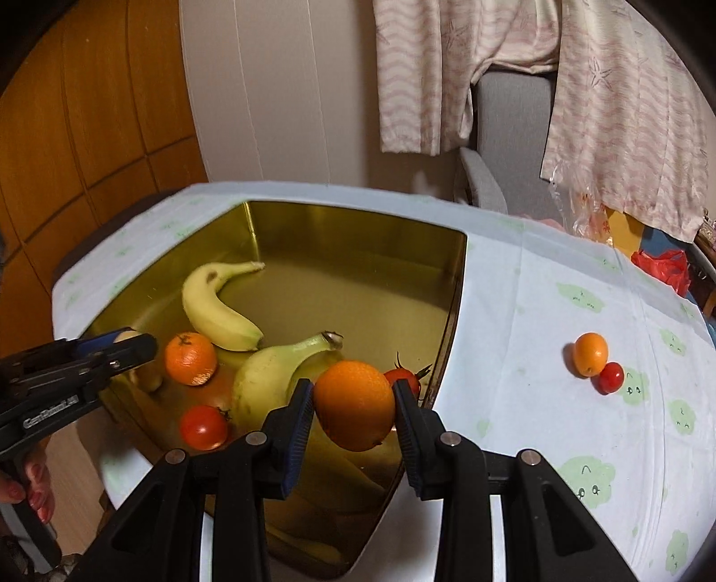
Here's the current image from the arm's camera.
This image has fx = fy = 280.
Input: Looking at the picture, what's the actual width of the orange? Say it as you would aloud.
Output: Thirty-three millimetres.
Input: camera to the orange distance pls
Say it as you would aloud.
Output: One hundred three millimetres.
